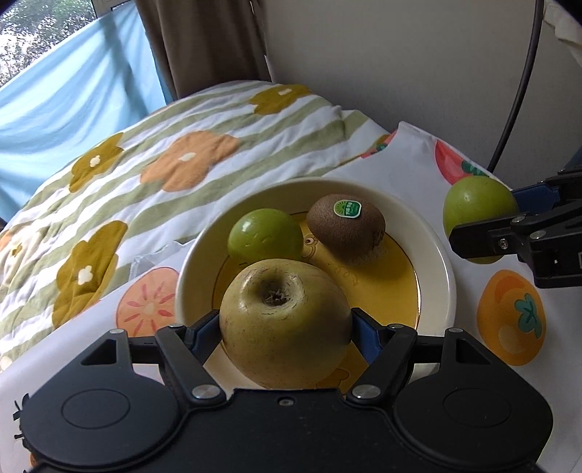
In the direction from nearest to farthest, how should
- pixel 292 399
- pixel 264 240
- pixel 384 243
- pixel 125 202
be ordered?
1. pixel 292 399
2. pixel 264 240
3. pixel 384 243
4. pixel 125 202

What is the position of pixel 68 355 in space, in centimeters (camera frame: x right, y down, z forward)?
(-22.5, 10.7, 19.8)

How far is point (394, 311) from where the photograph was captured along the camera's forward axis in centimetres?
18.7

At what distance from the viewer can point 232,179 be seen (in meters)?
0.612

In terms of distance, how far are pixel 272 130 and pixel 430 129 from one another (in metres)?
0.489

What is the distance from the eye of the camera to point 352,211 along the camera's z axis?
19.9cm

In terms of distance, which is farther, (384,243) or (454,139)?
(454,139)

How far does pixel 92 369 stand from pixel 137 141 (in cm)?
99.1

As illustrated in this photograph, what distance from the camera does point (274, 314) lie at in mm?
112

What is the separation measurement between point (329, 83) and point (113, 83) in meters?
1.050

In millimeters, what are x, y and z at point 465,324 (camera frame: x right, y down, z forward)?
(143, 57, 176)

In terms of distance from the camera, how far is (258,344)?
110 millimetres

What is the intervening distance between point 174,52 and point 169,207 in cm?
91.0

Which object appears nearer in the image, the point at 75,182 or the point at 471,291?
the point at 471,291

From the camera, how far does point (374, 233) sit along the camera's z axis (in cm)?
19.8

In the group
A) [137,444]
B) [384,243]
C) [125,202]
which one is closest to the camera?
[137,444]

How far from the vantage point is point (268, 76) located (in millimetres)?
1184

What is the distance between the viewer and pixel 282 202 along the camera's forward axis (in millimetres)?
246

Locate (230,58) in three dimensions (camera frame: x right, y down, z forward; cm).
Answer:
(-27.9, -97.2, 108.9)

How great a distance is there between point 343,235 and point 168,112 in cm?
100.7

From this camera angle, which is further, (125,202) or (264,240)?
(125,202)

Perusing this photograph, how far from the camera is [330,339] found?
4.48 inches

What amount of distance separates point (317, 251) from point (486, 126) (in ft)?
2.209
